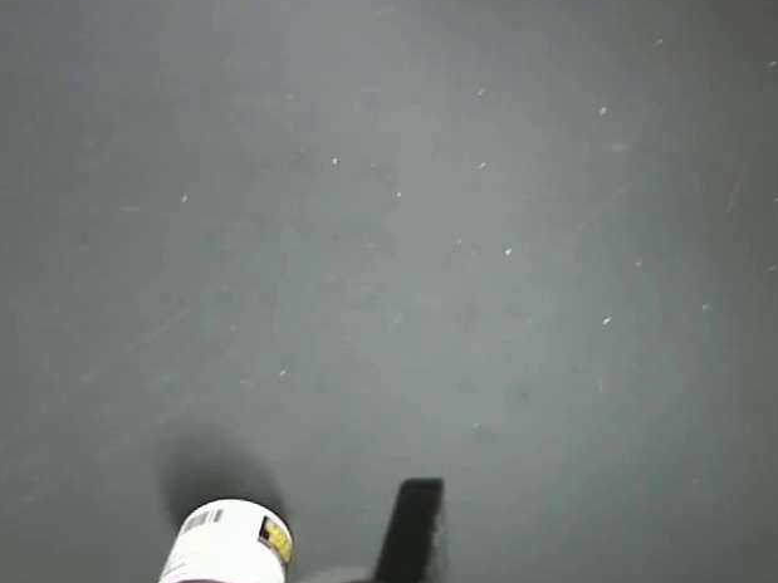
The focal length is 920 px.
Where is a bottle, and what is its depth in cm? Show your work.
Position in the image: (223, 561)
Endpoints: (169, 557), (286, 581)
Apparent span = √((286 − 169)² + (581 − 557)²) = 119 px
Actual span ≈ 5.4 cm
Depth = focal length × actual span / apparent span = 920 × 5.4 / 119 = 41.7 cm
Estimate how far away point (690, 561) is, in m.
0.501
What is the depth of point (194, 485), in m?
0.454
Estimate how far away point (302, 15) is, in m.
0.352
